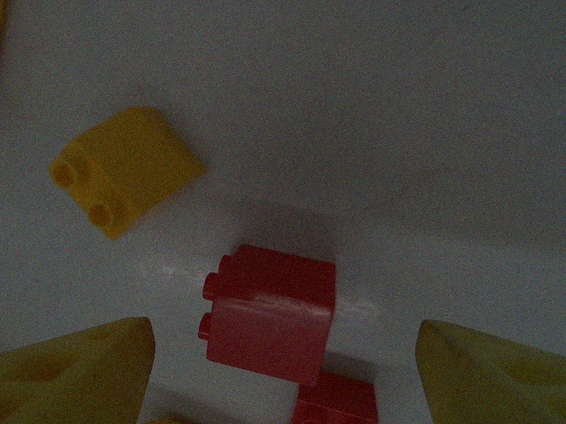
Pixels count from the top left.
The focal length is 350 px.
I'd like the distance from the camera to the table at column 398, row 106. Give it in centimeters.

11.5

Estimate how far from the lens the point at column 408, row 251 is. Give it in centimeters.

12.7

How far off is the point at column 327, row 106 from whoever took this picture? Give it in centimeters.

11.9

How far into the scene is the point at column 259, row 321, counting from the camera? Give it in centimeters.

10.9

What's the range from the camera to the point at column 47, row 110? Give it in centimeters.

13.6

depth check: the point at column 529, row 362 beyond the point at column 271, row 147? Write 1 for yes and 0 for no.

0

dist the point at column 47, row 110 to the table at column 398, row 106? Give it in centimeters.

13.3

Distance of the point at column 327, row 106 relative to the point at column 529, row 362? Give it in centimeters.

9.0

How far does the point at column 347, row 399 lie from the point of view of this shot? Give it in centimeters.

13.4

